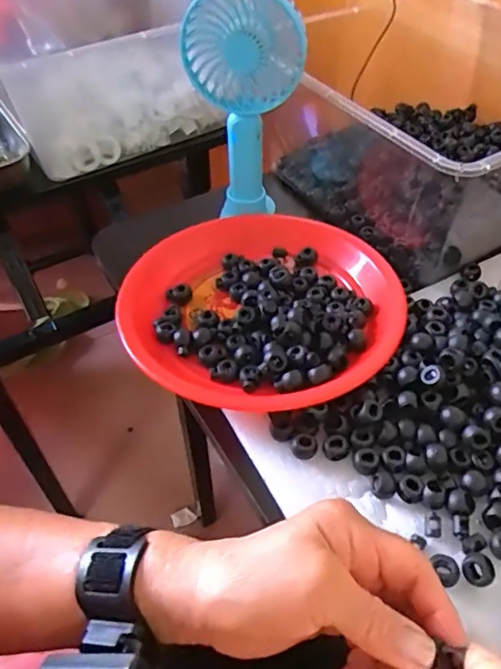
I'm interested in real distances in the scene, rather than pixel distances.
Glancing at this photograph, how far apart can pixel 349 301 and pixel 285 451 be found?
14.6cm

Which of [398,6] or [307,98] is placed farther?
[307,98]

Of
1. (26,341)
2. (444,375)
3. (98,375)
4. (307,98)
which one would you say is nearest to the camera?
(444,375)

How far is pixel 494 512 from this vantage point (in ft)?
1.101

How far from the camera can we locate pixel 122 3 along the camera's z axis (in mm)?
770

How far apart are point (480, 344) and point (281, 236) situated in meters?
0.210

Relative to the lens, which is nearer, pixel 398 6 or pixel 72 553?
pixel 72 553

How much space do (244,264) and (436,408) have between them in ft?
0.701

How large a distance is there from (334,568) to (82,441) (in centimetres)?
101.0

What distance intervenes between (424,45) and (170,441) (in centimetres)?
89.2

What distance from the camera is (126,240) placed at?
1.756 feet

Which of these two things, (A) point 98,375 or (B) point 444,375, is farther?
(A) point 98,375

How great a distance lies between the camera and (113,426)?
1210mm

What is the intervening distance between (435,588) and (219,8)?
0.424 metres

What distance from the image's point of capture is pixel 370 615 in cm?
25.7

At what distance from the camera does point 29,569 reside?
1.008 ft

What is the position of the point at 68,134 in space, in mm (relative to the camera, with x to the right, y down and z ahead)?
(-208, -229, 620)

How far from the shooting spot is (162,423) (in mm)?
1223

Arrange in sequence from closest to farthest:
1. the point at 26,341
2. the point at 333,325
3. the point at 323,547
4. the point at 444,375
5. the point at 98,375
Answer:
1. the point at 323,547
2. the point at 444,375
3. the point at 333,325
4. the point at 26,341
5. the point at 98,375

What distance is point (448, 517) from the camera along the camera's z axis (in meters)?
0.344

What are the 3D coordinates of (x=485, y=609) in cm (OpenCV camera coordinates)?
(13.3, 15.6, 31.4)

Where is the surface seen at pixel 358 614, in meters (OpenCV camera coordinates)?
(0.049, 0.128, 0.255)

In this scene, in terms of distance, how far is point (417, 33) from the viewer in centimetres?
65.4
